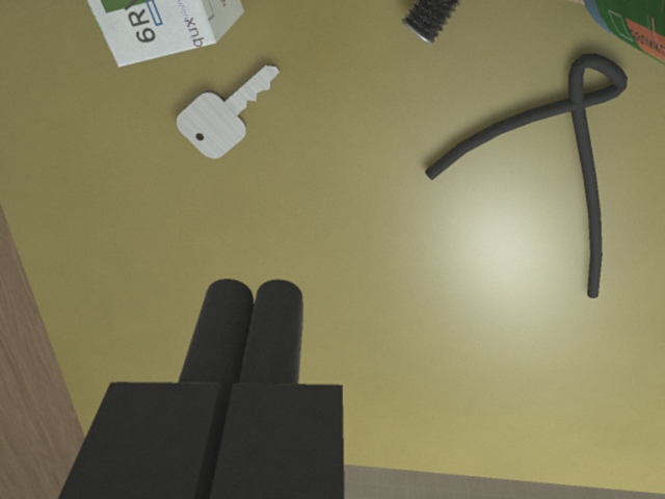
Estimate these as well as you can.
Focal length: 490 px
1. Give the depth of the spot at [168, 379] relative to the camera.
The depth is 34.4 centimeters.
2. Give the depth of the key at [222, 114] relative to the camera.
The depth is 22.3 centimeters.
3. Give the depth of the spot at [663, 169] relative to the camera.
The depth is 23.4 centimeters.
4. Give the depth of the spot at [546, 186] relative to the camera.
The depth is 24.2 centimeters.
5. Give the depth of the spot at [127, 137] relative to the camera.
The depth is 23.5 centimeters.
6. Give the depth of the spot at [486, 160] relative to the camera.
The depth is 23.5 centimeters.
